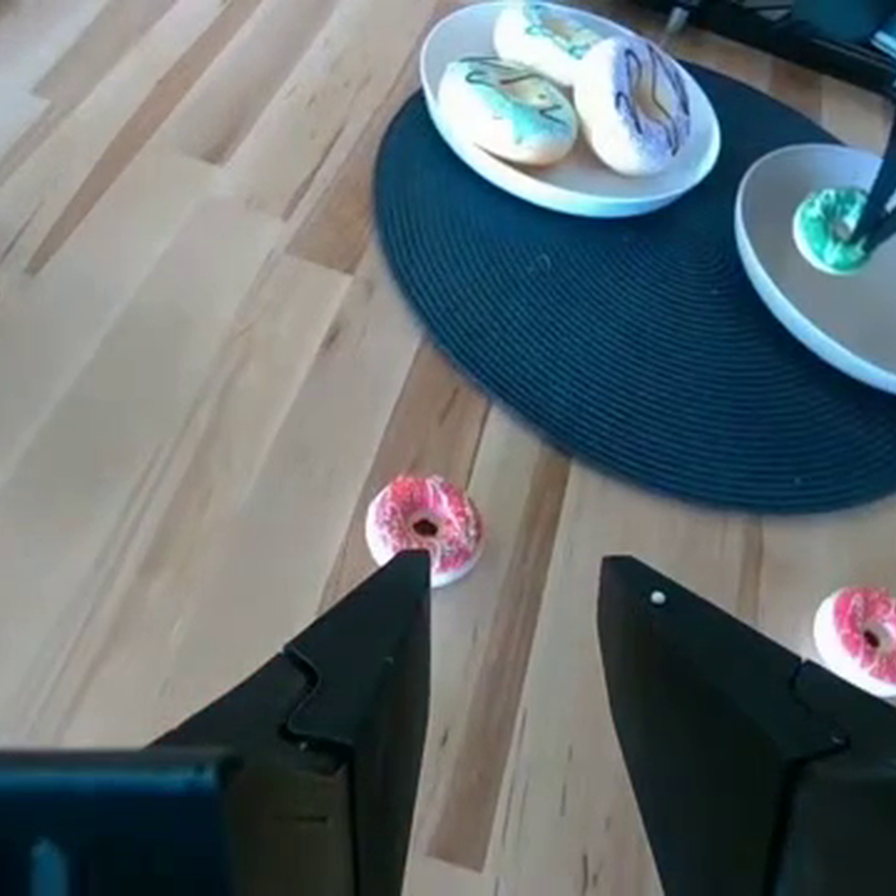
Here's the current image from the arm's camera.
Query: What planar nudge makes the fingers point straight at the round white plate at (571,187), in cm? Just the number. Positive means right and up.
Result: (5.5, 4.2)
Query: Please check if the fingers are aligned to the frosted donut at (421,518) within 4 cm. (yes/no)
Result: no
Query: Tell me the distance from the camera to the frosted donut at (421,518). Answer in cm. Just the number.
Result: 33.9
Query: In gripper-forward terms, how far away is the round white plate at (571,187) from the tips, in cm? Just the number.
Result: 40.5
